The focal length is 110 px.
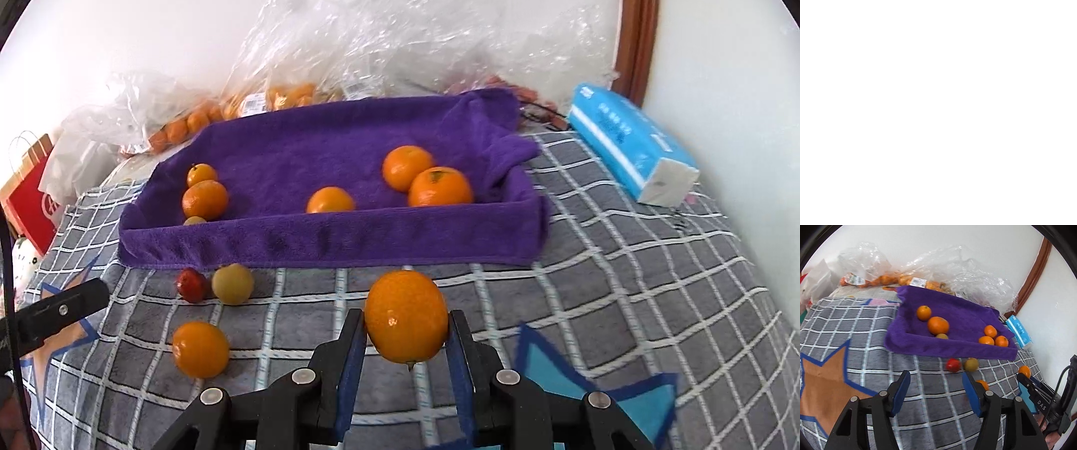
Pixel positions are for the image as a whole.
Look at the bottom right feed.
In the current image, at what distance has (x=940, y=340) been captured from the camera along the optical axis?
161 millimetres

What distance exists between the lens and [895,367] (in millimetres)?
144

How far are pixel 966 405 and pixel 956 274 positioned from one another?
42.7cm

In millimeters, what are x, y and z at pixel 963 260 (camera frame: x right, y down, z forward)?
(115, -369, 346)

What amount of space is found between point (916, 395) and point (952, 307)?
28.1cm

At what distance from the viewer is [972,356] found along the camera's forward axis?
0.204 m

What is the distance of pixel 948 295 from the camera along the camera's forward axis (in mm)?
309

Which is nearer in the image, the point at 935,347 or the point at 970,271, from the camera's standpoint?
the point at 935,347

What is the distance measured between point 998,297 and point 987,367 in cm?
31.2

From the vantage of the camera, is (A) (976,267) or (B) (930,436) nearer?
(B) (930,436)

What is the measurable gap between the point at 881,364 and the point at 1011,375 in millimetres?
294

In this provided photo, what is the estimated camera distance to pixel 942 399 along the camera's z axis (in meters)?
0.137

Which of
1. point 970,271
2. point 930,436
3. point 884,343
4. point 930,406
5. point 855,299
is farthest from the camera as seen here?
point 970,271

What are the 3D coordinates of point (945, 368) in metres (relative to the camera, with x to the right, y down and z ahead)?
(0.015, 0.039, 0.175)

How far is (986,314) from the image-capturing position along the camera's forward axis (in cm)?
36.4

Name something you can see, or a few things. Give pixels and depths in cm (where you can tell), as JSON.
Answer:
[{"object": "purple towel-lined tray", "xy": [955, 349], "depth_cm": 17.9}, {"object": "yellow-green fruit", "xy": [971, 365], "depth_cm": 17.6}, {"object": "red fruit", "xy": [953, 365], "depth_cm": 16.4}, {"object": "loose orange", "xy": [982, 382]}]

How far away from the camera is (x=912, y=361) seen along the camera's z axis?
15.8 cm

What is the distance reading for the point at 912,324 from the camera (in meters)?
0.204
